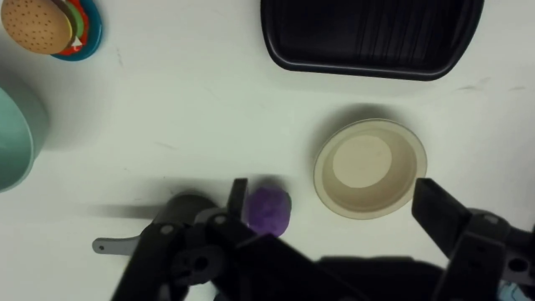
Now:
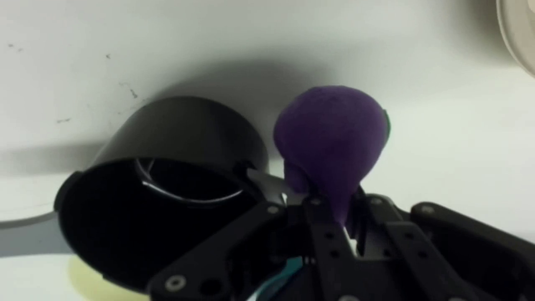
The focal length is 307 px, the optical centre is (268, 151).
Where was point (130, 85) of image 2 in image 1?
[171, 189]
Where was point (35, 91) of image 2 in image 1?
[129, 187]
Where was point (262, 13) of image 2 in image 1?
[231, 170]
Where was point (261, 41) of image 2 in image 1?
[229, 179]
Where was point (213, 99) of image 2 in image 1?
[206, 198]
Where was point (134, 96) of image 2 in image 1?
[172, 193]
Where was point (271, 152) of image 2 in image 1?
hidden
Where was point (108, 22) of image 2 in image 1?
[168, 166]
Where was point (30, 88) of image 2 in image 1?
[127, 185]
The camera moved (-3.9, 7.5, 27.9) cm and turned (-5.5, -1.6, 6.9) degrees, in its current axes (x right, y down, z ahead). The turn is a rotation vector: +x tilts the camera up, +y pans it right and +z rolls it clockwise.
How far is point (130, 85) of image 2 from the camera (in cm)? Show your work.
Same point in image 1: (171, 189)
Lens distortion: small
Without the rotation = (171, 189) rotated by (5.5, 1.6, -6.9) degrees = (185, 170)
Shift in y = 170 - 85 = 85 px
Pixels from centre = 170 - 151 = 19 px
Depth = (focal length * move down - pixels from centre * move ahead) / shift = (307 * 7.5 - 19 * 27.9) / 85 = (2302.5 - 530.1) / 85 = 1772.4 / 85 = 20.9 cm
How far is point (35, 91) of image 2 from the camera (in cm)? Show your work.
Same point in image 1: (129, 187)
Lens distortion: small
Without the rotation = (129, 187) rotated by (5.5, 1.6, -6.9) degrees = (144, 173)
Shift in x = 144 - 35 = 109 px
Pixels from centre = 144 - 268 = -124 px
Depth = (focal length * move right - pixels from centre * move ahead) / shift = (307 * (-3.9) - (-124) * 27.9) / 109 = (-1197.3 - (-3459.6)) / 109 = 2262.3 / 109 = 20.8 cm
